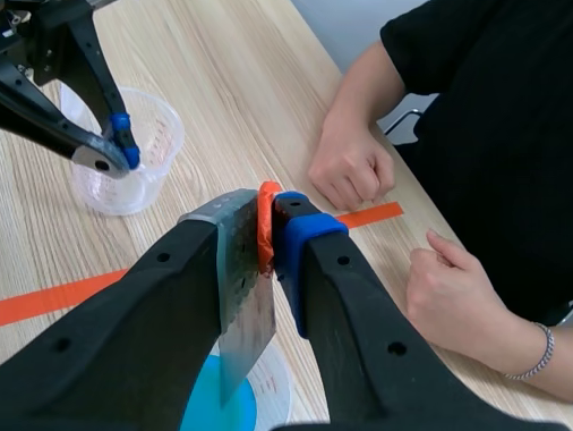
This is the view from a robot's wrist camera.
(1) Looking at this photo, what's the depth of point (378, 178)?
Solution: 19.9 inches.
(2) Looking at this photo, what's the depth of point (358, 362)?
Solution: 2.6 inches.
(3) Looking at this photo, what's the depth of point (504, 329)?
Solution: 17.1 inches.
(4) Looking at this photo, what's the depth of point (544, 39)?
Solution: 19.1 inches.
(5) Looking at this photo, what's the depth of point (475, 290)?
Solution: 17.1 inches.
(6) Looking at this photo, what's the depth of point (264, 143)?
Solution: 21.4 inches.
